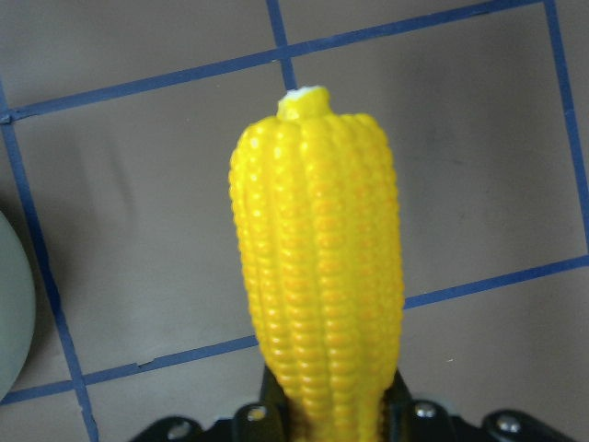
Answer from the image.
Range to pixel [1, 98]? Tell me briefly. I'd estimate 35.5cm.
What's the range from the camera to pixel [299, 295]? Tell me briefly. Roughly 12.3cm.
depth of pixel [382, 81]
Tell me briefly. I'd say 36.6cm.
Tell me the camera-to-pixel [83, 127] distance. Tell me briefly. Its depth is about 36.0cm.
